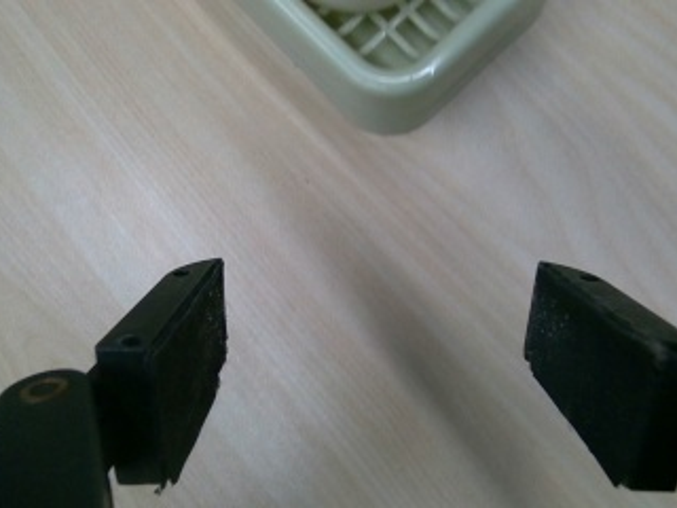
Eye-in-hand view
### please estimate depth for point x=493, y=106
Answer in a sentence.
Point x=493, y=106 sits 16.1 cm from the camera.

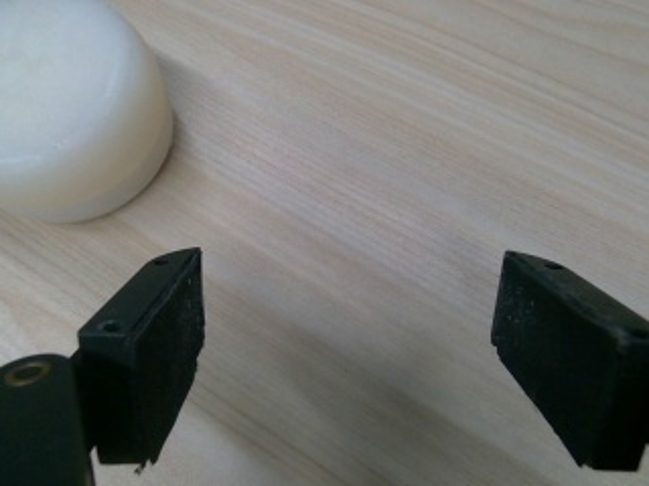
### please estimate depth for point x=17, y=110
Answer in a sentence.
Point x=17, y=110 sits 11.0 cm from the camera.

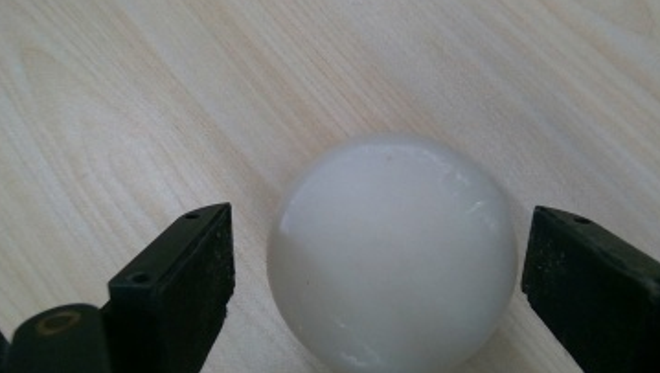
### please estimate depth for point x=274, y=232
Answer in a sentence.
Point x=274, y=232 sits 10.3 cm from the camera.

